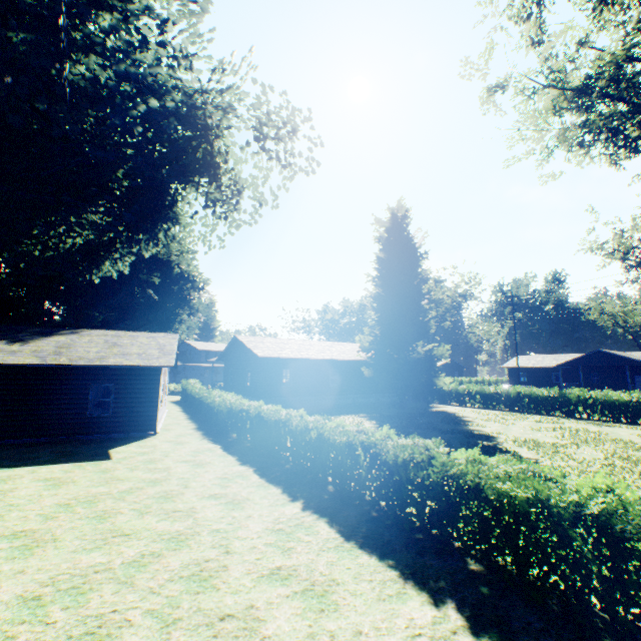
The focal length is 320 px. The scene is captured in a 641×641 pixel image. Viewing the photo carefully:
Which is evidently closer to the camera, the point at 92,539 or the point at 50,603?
the point at 50,603

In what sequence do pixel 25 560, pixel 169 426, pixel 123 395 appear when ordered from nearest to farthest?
1. pixel 25 560
2. pixel 123 395
3. pixel 169 426

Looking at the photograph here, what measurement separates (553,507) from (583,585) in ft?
3.44

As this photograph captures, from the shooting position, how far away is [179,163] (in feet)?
47.3

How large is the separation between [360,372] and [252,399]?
11086 mm

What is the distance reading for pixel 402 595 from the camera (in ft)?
16.1

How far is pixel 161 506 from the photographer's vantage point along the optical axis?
26.3 feet

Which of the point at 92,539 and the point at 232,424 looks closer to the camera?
the point at 92,539

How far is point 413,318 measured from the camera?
96.8 ft

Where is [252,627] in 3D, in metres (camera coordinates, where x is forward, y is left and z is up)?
(4.27, 0.90, -4.09)

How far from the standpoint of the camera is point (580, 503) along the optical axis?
14.4 ft

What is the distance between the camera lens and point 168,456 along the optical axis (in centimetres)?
1269

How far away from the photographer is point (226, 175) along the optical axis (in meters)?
15.6

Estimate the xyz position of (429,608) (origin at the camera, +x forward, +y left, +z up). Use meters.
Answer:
(4.64, -1.57, -4.17)

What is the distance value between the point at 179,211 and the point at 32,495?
39.0 feet

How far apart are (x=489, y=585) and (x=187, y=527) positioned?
232 inches

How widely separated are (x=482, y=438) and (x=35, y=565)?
17591mm

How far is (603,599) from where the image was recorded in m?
4.06

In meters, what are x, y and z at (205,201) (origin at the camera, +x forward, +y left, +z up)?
(14.13, 5.06, 5.23)

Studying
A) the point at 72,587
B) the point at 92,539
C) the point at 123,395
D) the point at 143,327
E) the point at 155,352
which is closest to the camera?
the point at 72,587

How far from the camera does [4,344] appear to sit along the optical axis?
1588 cm

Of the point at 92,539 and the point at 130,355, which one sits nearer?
the point at 92,539

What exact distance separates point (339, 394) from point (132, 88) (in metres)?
26.0
